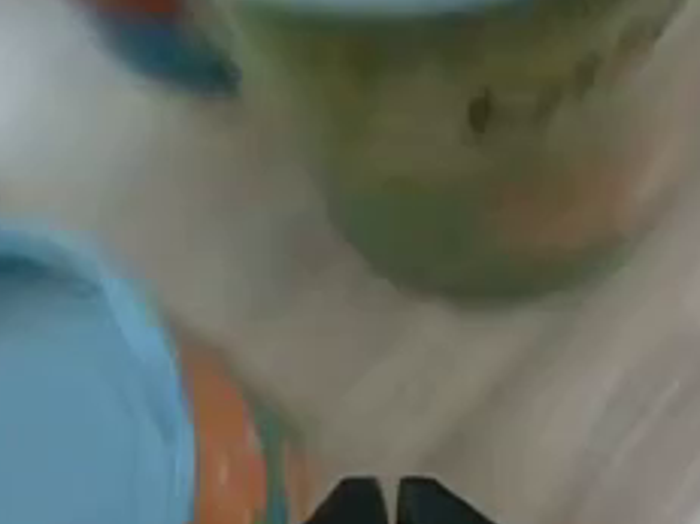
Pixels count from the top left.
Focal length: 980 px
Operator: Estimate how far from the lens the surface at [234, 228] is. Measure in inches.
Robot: Roughly 9.7 in.
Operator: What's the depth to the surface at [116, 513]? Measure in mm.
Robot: Roughly 126 mm.
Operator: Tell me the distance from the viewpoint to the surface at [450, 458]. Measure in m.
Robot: Roughly 0.222 m.
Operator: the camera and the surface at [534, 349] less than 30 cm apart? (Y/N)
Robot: Y.
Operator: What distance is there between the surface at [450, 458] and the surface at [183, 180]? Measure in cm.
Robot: Roughly 9.8 cm.
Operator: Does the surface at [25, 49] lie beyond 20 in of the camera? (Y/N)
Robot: N.
